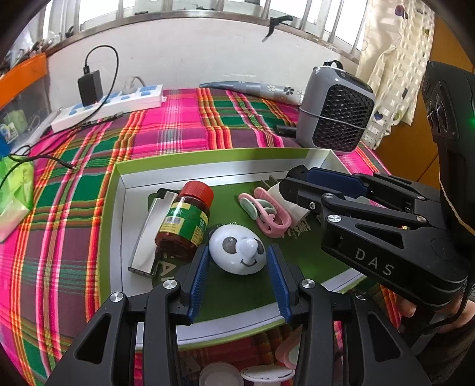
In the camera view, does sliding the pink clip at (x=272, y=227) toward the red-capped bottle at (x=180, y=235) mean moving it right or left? left
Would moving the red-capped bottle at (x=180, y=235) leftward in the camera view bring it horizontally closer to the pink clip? no
